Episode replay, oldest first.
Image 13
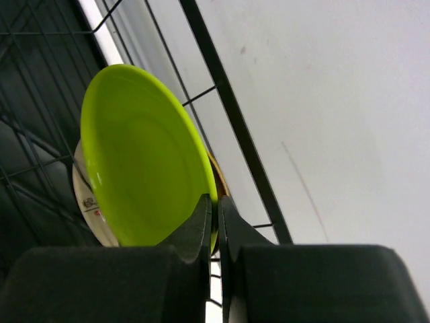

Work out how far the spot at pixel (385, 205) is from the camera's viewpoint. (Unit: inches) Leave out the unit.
12.5
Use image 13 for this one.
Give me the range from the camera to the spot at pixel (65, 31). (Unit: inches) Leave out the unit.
11.6
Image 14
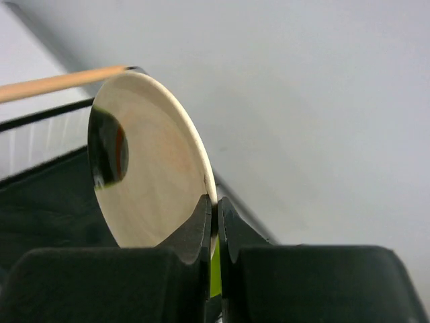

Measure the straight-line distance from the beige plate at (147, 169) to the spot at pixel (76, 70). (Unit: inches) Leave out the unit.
24.6
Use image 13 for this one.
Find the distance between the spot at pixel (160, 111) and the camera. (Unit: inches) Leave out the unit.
6.6
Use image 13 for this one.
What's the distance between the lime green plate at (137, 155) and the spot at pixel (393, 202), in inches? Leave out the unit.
11.6
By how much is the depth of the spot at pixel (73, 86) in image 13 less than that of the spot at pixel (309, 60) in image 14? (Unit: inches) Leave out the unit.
6.3
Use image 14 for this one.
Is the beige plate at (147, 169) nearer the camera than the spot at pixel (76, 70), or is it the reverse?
beige plate at (147, 169)
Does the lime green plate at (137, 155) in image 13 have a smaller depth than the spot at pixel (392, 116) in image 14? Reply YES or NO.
YES
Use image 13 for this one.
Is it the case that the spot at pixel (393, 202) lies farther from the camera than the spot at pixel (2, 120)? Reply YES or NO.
YES
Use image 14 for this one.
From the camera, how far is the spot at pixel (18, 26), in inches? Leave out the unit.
25.3
